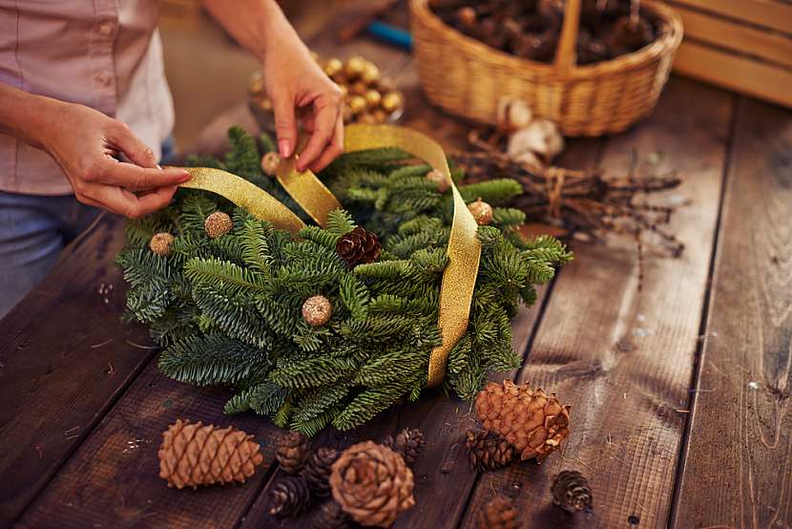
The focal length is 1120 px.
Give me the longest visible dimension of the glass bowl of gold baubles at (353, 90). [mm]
161 mm
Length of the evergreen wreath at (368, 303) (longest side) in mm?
338 mm
